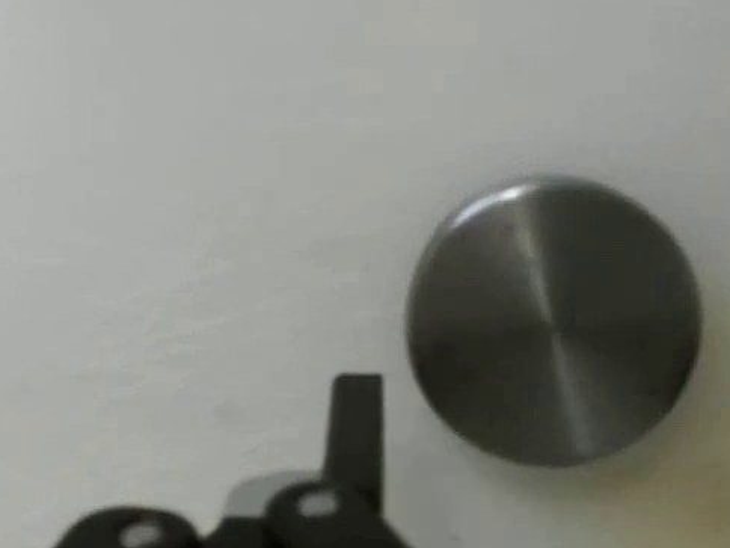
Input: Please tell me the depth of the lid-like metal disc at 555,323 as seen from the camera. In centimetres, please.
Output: 16 centimetres
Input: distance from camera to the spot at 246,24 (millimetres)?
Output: 176 millimetres
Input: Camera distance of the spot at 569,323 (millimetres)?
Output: 164 millimetres
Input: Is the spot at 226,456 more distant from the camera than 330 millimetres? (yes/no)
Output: No
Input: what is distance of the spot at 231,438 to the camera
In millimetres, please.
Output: 189 millimetres
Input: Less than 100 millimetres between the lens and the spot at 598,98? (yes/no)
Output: No
